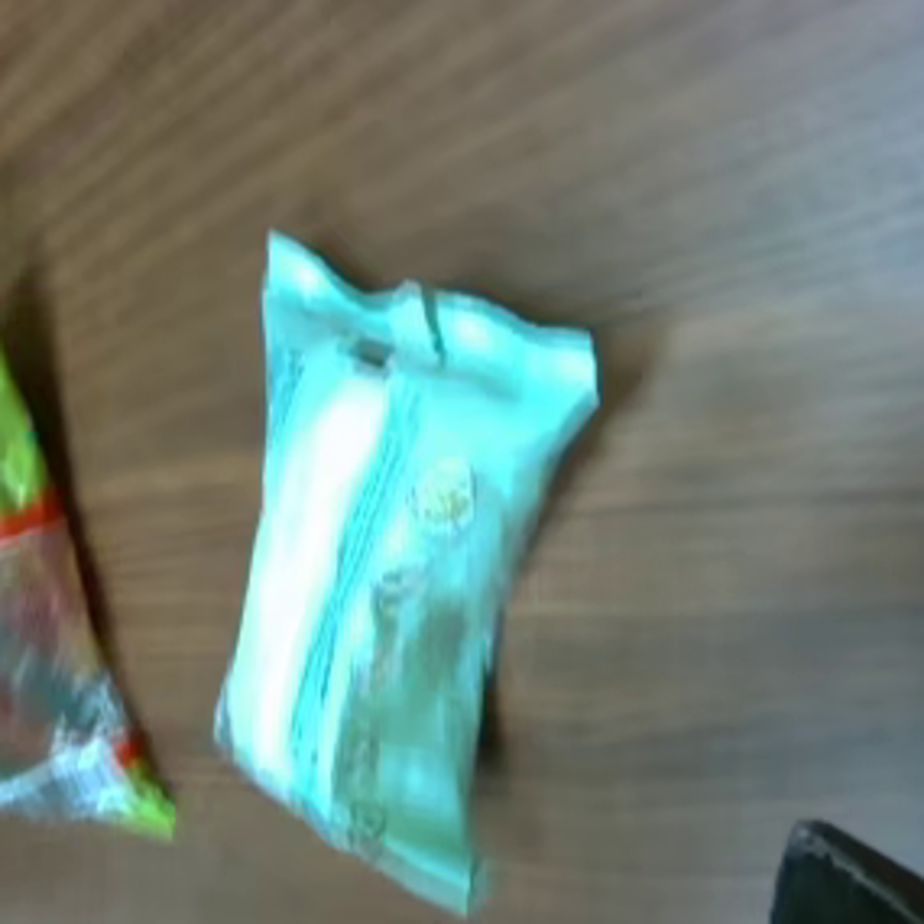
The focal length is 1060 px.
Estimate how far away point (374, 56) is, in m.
0.218
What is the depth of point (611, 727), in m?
0.216
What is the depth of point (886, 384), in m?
0.173
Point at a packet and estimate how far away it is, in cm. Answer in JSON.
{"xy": [429, 397], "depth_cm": 18.9}
